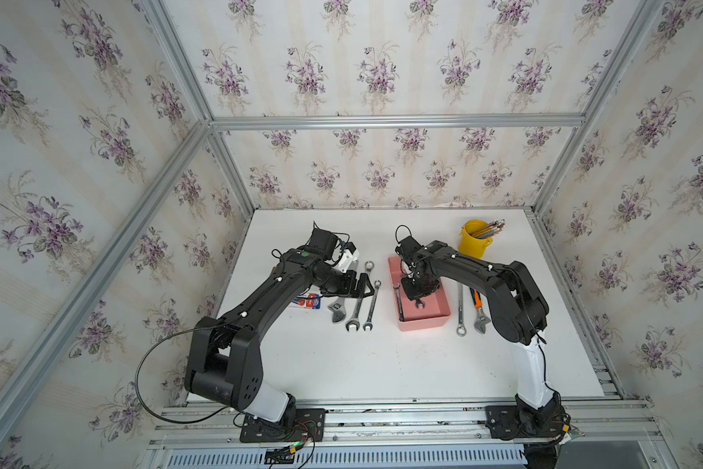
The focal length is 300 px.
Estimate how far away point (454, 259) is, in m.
0.667
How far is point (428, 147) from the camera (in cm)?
107.0
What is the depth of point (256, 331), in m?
0.457
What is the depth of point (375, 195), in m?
1.225
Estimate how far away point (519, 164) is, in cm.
112.7
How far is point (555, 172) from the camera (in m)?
1.124
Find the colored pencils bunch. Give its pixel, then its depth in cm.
(491, 229), 96.3 cm
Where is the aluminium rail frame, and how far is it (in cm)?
(361, 435), 73.4 cm
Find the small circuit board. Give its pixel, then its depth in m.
(285, 455), 0.722 m
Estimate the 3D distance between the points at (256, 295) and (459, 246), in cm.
76.2
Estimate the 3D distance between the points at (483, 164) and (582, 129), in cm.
32.1
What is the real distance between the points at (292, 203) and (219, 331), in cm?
84.1
